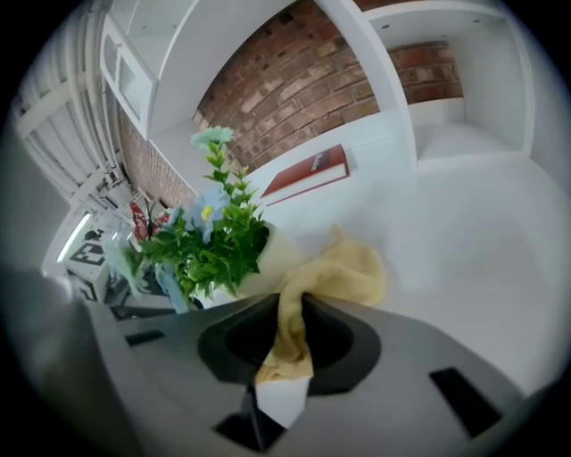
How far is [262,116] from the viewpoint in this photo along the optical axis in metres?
0.470

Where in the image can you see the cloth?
(347,274)

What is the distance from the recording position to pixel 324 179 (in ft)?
0.988

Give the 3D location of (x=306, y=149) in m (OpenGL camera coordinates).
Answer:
(0.061, 0.288, -0.458)

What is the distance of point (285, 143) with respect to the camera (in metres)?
0.537

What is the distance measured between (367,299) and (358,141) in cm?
45.0

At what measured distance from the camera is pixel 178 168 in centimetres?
45.4

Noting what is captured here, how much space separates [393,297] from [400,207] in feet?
0.409

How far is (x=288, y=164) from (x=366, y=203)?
1.343ft

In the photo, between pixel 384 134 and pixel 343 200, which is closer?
pixel 343 200

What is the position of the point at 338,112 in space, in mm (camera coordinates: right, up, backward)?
(170, 403, -372)

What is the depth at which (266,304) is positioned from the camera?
8.6 centimetres

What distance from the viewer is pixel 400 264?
11.6cm

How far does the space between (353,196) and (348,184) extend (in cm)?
4.9

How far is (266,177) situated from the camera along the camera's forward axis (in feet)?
2.041

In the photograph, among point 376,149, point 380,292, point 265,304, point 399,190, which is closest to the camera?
point 265,304

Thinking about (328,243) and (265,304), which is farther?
(328,243)

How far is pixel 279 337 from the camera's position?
0.303 feet
